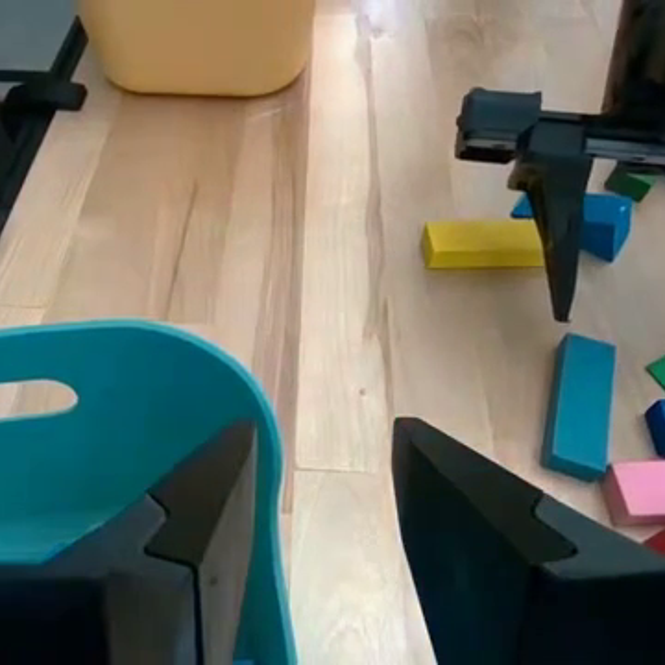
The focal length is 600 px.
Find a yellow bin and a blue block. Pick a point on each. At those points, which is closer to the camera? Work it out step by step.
Yellow bin: at (181, 47), depth ≈ 40.3 cm
Blue block: at (584, 366), depth ≈ 29.0 cm
Compare the depths: 29.0 < 40.3
Answer: blue block
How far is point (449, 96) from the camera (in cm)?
44.0
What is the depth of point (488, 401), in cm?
29.4
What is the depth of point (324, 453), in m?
0.28
